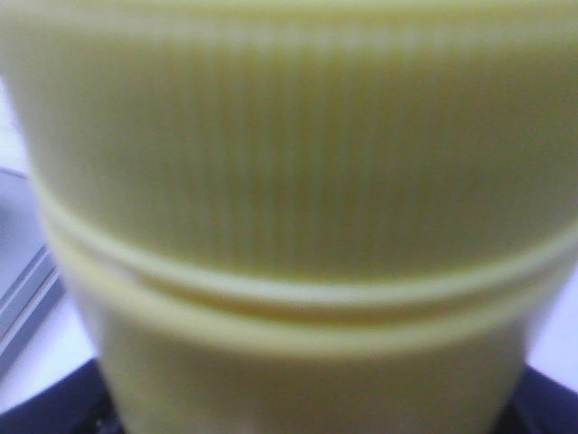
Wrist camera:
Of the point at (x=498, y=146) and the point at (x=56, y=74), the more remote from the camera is the point at (x=498, y=146).
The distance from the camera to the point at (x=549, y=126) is 13.6 cm.
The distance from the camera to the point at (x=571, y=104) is 7.4 cm.
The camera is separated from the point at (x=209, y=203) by 9.9 cm.
